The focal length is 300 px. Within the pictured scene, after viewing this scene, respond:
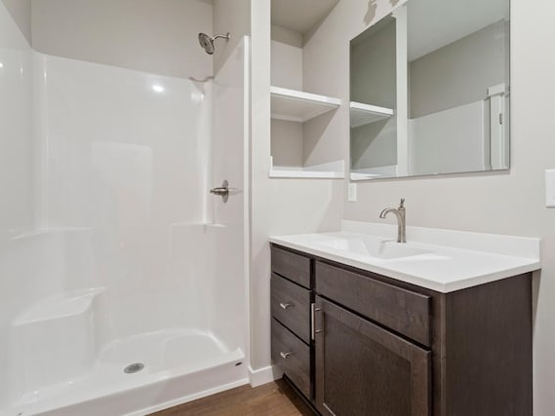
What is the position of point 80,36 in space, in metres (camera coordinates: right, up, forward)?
(-1.26, 1.10, 1.93)

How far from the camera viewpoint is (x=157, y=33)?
2154 mm

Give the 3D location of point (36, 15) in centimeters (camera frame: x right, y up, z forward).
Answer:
(-144, 115, 181)

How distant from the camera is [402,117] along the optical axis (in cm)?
152

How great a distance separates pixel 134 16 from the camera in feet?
6.83

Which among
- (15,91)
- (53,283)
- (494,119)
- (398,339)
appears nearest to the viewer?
(398,339)

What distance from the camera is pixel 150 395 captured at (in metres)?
1.43

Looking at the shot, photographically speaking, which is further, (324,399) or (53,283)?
(53,283)

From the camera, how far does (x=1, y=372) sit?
4.25 feet

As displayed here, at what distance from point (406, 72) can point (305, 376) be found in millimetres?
1535

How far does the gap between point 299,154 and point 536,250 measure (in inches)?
64.2

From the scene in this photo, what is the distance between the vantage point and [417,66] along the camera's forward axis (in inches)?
55.6

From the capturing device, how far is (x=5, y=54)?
1421 millimetres

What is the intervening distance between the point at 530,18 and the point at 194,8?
212 centimetres

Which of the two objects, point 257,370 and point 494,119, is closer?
point 494,119

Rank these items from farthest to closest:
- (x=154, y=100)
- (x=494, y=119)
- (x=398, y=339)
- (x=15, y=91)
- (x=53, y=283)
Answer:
1. (x=154, y=100)
2. (x=53, y=283)
3. (x=15, y=91)
4. (x=494, y=119)
5. (x=398, y=339)

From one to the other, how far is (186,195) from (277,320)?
1.18 metres

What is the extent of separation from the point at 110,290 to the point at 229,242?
892 mm

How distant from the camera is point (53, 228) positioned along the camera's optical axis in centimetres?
187

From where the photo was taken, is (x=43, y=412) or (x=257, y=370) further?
(x=257, y=370)

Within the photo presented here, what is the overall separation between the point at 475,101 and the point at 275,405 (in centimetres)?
163

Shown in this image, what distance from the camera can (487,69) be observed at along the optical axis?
3.73 feet

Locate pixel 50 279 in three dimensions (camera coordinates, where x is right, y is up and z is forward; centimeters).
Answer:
(-135, -42, 180)
